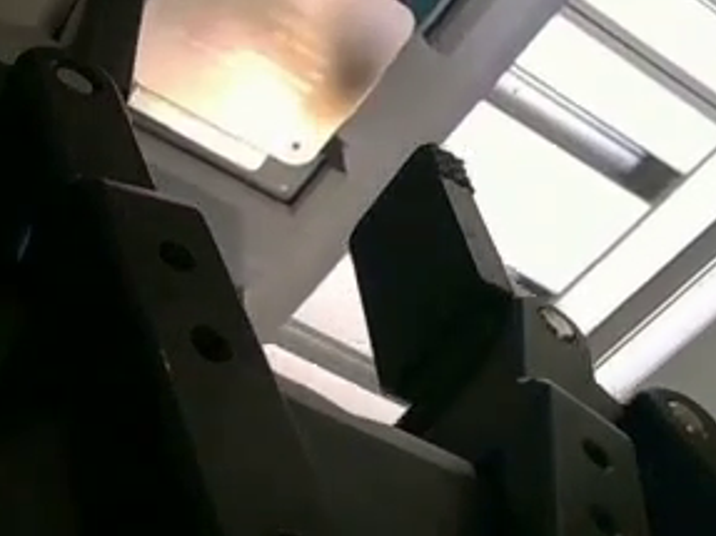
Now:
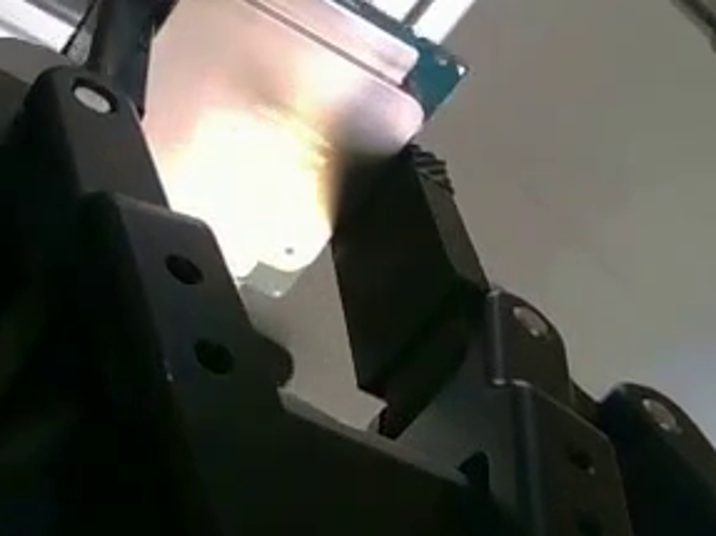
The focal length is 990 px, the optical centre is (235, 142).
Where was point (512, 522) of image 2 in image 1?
on the gripper
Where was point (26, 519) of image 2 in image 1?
on the gripper
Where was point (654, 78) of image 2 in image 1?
out of view
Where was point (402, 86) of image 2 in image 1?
moved
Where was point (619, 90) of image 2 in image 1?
hidden
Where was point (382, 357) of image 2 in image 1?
on the gripper
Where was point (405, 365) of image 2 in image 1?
on the gripper
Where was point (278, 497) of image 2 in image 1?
on the gripper
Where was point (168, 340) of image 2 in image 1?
on the gripper
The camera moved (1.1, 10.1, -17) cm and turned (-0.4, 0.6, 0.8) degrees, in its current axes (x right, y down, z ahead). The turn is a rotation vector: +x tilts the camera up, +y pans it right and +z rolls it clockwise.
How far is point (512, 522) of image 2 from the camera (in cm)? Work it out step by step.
In image 1: it moves with the camera, so can't triangulate
Depth by eye ≈ 8.1 cm
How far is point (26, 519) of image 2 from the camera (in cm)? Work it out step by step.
In image 1: it moves with the camera, so can't triangulate
Depth by eye ≈ 6.9 cm
